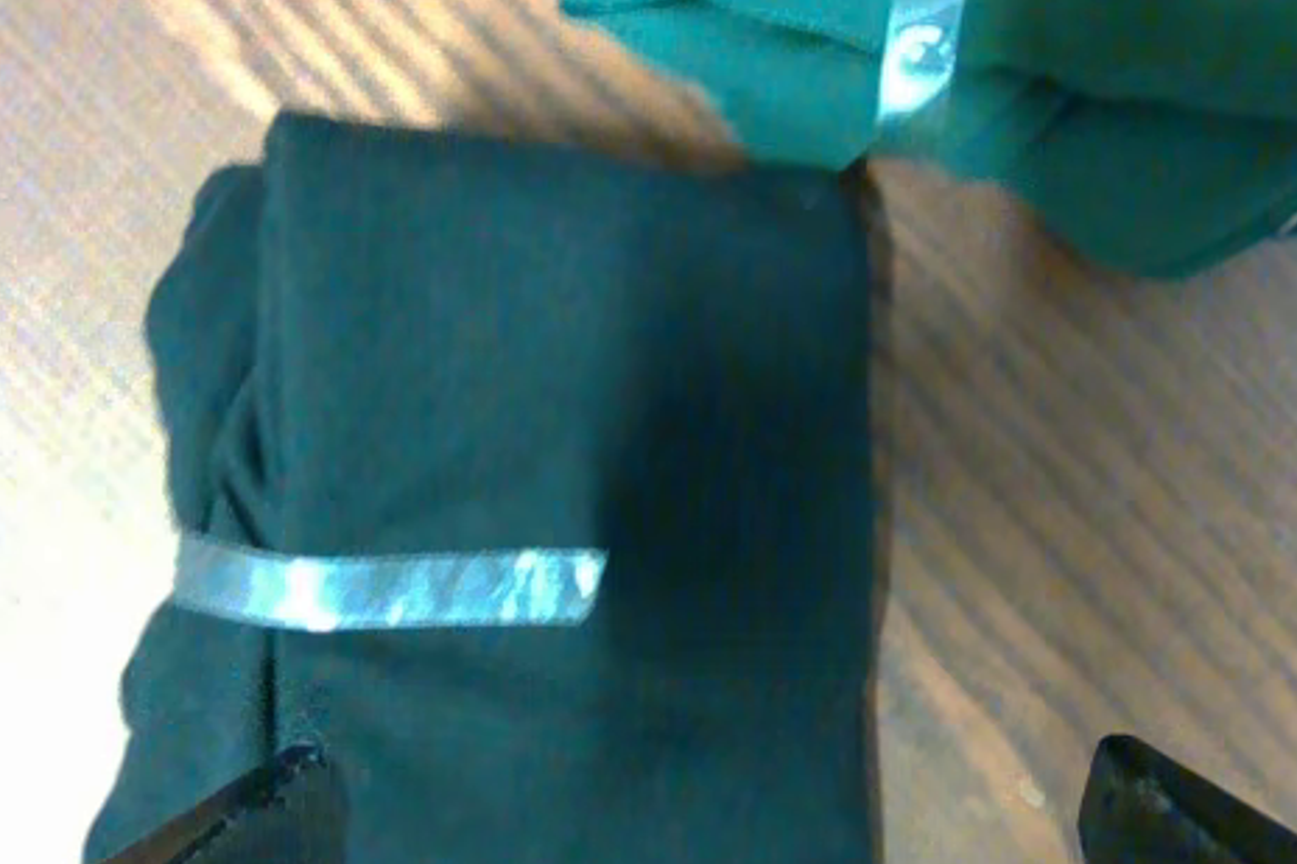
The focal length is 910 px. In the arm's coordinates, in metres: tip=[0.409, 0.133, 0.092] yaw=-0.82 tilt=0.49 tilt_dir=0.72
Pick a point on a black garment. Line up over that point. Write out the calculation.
Black garment: at (510, 345)
Spot straight below the gripper: (683, 671)
Gap right in the image ~ -0.030 m
Gap up in the image ~ 0.056 m
Image right, in the arm's axes = (cos(yaw), sin(yaw)) = (cos(-0.82), sin(-0.82)) = (0.682, -0.731)
Image up, in the arm's axes = (-sin(yaw), cos(yaw)) = (0.731, 0.682)
Move = gap right * image right + gap up * image up = -0.030 * (0.682, -0.731) + 0.056 * (0.731, 0.682) = (0.020, 0.060) m
New position = tip + move = (0.409, 0.133) + (0.020, 0.060) = (0.429, 0.193) m
Distance to move = sqrt(0.020**2 + 0.060**2) = 0.063 m
Lined up before moving (within 0.02 m)? 0.063 >= 0.02, so no
